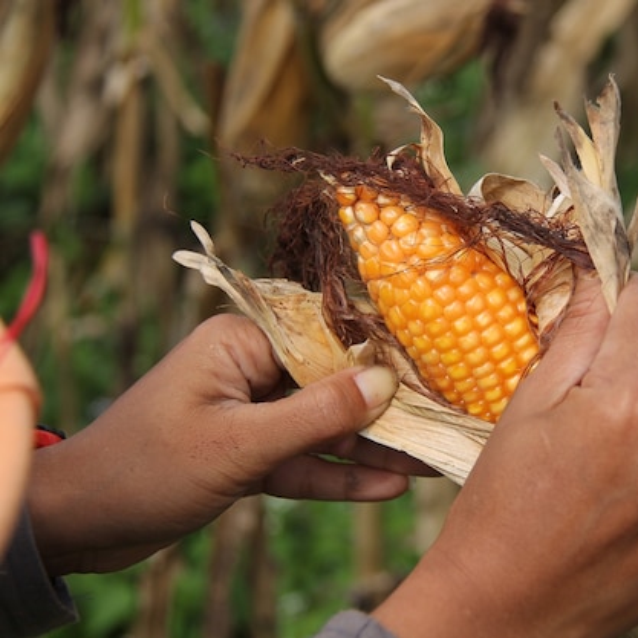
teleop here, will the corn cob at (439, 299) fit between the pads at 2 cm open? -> no
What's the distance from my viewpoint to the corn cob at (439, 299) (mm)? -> 653
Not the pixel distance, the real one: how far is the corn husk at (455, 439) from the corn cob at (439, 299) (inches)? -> 2.1
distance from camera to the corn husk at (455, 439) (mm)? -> 664
